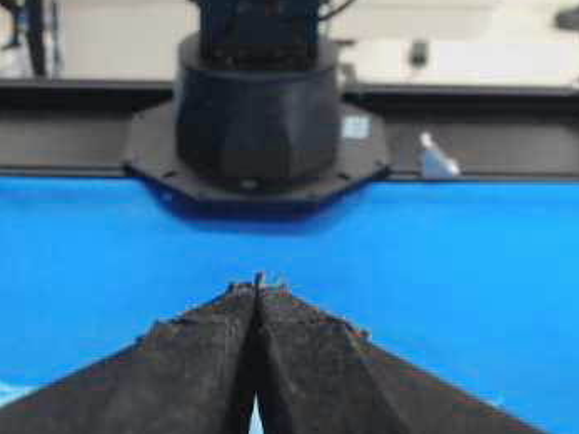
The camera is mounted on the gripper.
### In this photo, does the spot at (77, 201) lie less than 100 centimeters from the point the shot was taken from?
Yes

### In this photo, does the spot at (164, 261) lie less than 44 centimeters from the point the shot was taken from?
No

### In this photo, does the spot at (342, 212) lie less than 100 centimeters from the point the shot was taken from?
Yes

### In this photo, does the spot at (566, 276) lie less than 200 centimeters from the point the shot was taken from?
Yes

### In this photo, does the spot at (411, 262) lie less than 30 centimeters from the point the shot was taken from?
No

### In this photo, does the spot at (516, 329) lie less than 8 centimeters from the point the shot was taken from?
No

